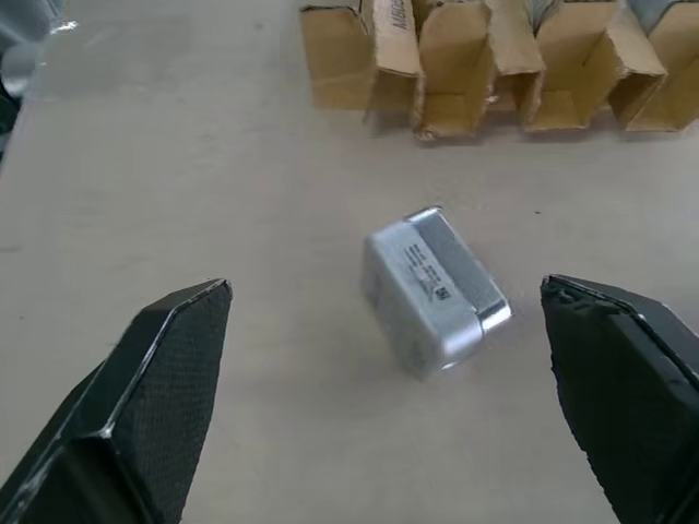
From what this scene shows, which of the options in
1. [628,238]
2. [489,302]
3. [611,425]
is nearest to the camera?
[611,425]

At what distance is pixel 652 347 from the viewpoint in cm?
6.5

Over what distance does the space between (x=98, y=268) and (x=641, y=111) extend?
0.739ft

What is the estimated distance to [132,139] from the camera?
0.615ft

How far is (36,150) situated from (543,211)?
214 mm

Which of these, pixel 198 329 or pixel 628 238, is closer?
pixel 198 329

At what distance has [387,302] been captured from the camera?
13.1 centimetres

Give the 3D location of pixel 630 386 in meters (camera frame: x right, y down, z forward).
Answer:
(0.045, 0.020, 0.067)

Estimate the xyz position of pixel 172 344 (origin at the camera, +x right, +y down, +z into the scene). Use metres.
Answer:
(-0.028, 0.014, 0.070)

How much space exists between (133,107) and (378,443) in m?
0.178

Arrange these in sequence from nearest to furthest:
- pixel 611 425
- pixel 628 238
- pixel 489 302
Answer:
pixel 611 425 < pixel 489 302 < pixel 628 238

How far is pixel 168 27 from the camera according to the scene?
22.2 cm

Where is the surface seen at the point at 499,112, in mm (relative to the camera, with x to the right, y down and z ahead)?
(70, -66, 193)

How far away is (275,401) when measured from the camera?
13.2 cm

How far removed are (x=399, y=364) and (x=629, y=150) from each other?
0.452ft

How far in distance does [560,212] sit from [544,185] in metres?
0.014

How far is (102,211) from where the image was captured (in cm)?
16.9

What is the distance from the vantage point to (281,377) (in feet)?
0.445

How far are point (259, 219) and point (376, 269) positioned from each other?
6.0cm

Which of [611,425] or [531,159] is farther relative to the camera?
[531,159]

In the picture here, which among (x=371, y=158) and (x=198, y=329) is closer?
(x=198, y=329)

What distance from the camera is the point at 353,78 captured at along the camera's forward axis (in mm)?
182

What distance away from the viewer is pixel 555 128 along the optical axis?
0.177 m
